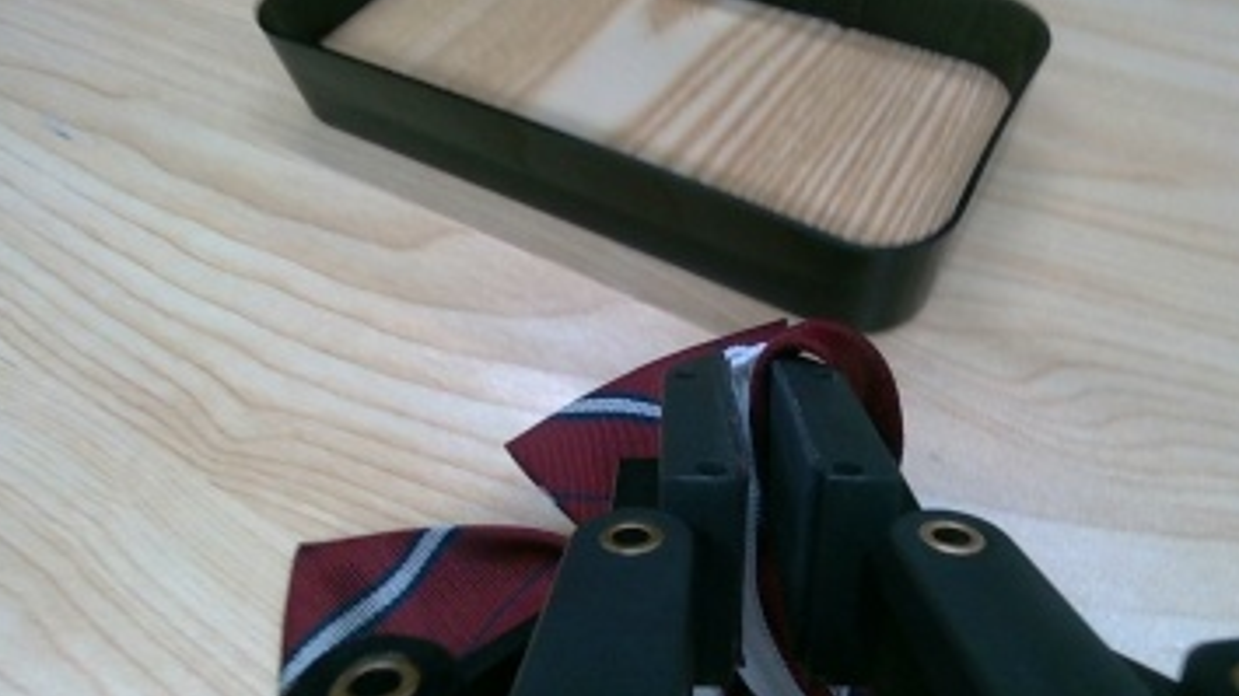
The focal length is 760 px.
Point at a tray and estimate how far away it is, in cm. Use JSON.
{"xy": [792, 190], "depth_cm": 18.9}
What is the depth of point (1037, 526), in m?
0.150
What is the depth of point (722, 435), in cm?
8.8
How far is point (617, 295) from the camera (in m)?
0.187
